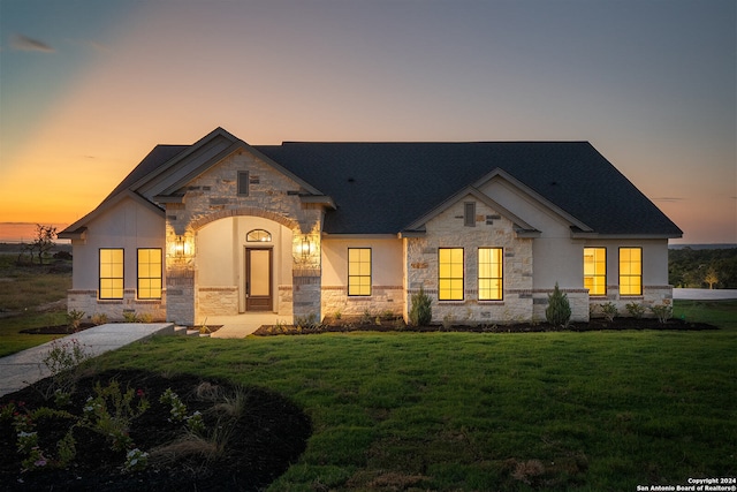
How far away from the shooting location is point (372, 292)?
62.1 feet

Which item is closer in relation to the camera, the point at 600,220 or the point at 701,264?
the point at 600,220

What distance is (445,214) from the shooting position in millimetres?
17547

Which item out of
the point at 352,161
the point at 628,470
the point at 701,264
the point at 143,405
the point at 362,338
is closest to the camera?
the point at 628,470

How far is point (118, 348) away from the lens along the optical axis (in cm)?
1217

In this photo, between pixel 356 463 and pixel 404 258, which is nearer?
pixel 356 463

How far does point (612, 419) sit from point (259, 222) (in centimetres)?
1530

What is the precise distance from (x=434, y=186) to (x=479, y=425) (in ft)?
49.9

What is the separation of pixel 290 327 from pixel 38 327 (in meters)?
8.33

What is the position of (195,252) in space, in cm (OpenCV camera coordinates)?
(-567, 23, 1711)

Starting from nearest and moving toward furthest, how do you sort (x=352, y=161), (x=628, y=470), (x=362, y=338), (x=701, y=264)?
(x=628, y=470) < (x=362, y=338) < (x=352, y=161) < (x=701, y=264)

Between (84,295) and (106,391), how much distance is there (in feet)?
40.2

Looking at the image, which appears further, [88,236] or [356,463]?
[88,236]

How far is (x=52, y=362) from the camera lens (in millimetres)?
10477

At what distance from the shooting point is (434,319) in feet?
57.3

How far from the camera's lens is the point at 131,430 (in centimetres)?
683

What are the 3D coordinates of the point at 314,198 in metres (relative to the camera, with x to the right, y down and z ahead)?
(-1.71, -1.51, 16.75)

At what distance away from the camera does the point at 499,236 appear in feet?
57.6

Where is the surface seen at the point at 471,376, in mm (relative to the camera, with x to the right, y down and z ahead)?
(1863, 2352, 9453)

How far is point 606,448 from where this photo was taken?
20.5 ft

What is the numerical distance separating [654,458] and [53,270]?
51.0m

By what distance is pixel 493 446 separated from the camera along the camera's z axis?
6301 mm

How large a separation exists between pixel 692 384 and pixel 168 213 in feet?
48.8
